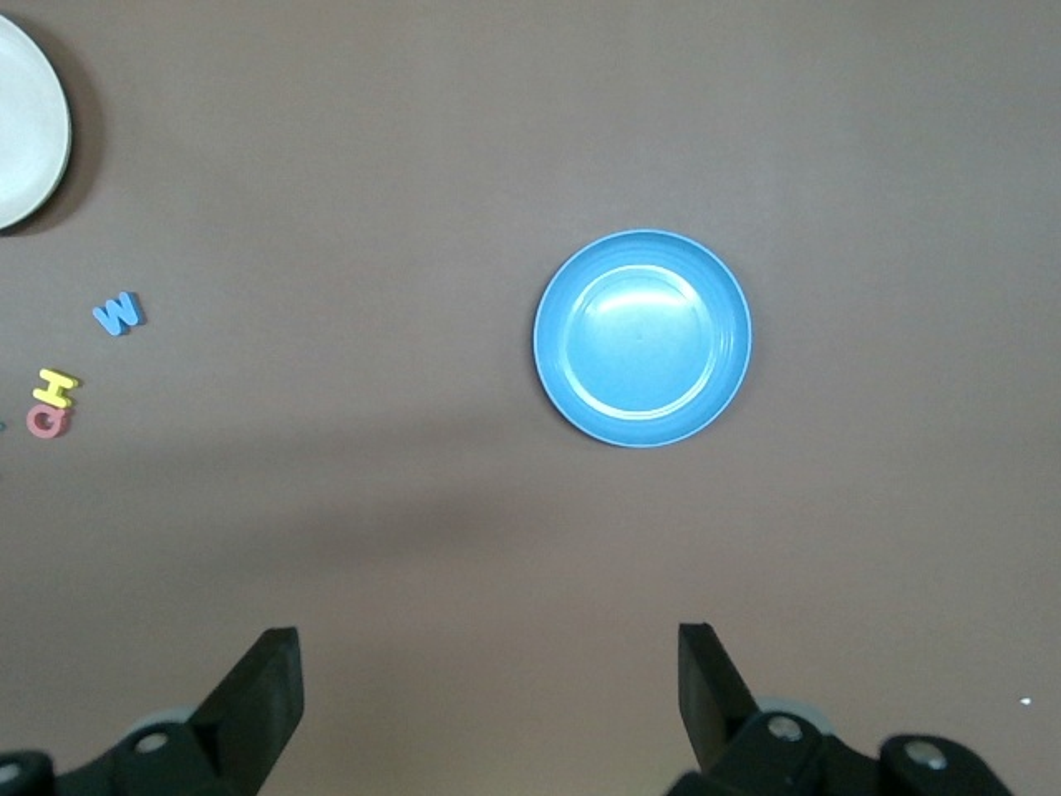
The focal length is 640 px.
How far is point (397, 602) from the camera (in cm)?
63.7
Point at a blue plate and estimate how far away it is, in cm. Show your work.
Location: (642, 324)
Endpoints: (564, 415), (719, 261)
Size in pixels = sqrt((719 - 564)^2 + (415 - 261)^2) = 218 px
Real size ≈ 19.8 cm
Depth = focal length * real size / size in pixels = 640 * 19.8 / 218 = 58.1 cm
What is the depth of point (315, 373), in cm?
61.1
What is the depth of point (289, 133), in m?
0.585
